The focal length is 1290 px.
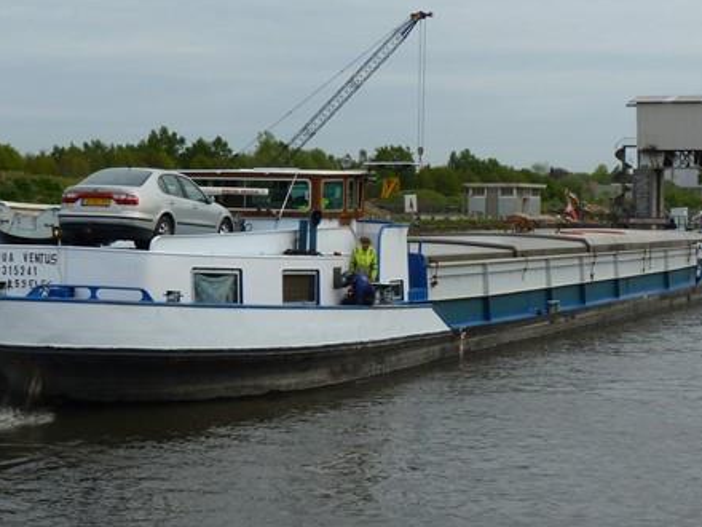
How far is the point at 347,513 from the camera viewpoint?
587 inches

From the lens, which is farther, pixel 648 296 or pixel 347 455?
pixel 648 296

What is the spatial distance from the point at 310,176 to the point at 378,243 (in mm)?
1951

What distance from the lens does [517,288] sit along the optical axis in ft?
103

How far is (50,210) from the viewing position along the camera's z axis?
21.4 metres

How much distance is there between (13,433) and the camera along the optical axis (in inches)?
722

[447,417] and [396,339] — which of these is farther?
[396,339]

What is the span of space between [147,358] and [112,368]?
0.54 m

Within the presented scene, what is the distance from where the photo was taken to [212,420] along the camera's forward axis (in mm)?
19618

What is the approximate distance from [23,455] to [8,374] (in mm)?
2509

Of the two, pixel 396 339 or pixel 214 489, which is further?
pixel 396 339

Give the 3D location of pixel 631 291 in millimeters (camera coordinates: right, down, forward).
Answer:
(8563, 854, 39249)

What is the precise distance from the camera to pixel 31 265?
66.2 ft

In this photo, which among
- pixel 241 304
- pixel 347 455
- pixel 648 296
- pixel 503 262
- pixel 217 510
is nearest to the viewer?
pixel 217 510

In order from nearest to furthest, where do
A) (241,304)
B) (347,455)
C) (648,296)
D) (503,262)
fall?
(347,455) < (241,304) < (503,262) < (648,296)

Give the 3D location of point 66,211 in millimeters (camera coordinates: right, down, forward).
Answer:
(-4625, -843, 20961)

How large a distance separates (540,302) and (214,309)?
46.8 ft

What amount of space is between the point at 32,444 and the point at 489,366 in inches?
459

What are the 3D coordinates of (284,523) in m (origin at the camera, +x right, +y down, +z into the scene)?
(-0.73, 2.88, 14.36)

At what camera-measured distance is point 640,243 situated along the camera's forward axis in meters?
41.2

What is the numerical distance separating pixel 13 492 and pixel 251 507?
2.89 meters

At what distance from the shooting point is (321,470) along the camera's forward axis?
16.9 metres

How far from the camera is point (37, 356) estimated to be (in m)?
19.2
